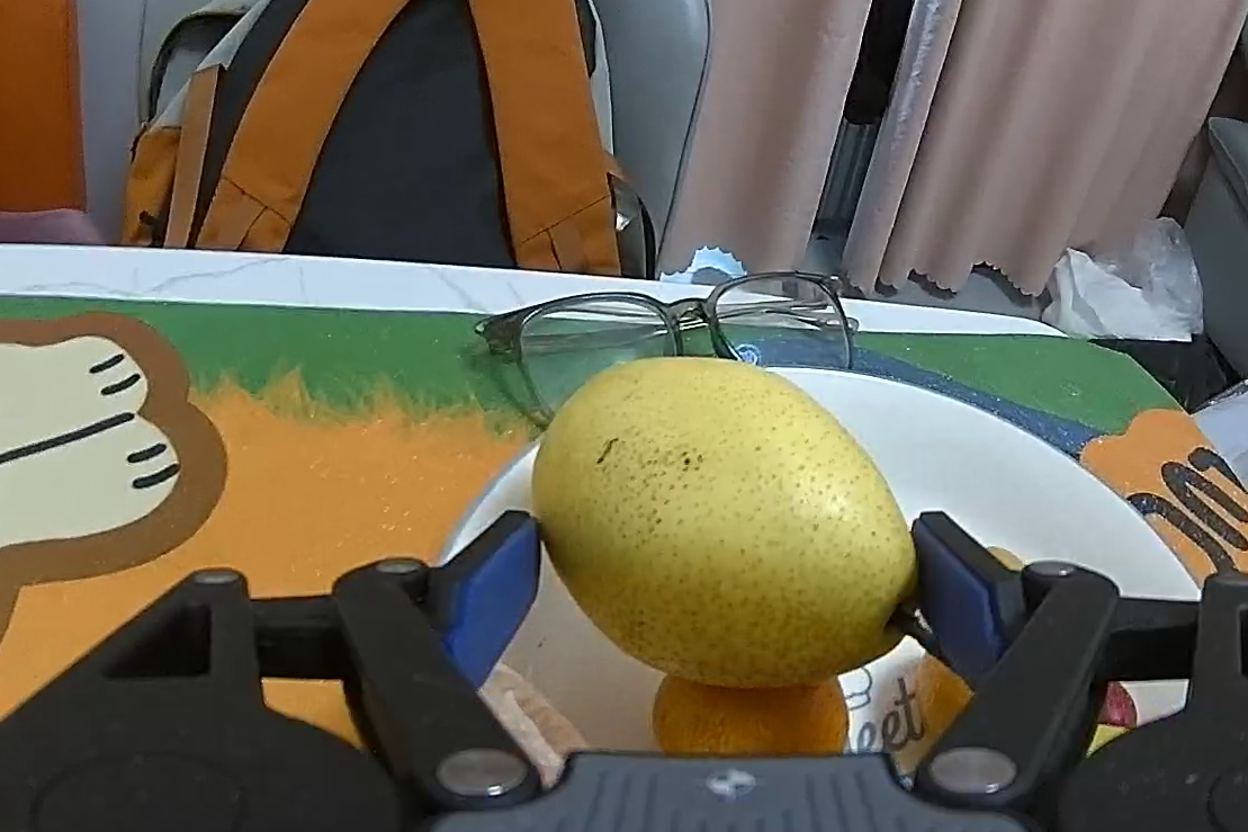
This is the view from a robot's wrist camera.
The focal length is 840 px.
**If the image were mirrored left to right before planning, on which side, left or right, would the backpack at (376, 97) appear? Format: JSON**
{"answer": "right"}

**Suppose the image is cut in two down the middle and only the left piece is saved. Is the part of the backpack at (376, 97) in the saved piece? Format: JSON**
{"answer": "yes"}

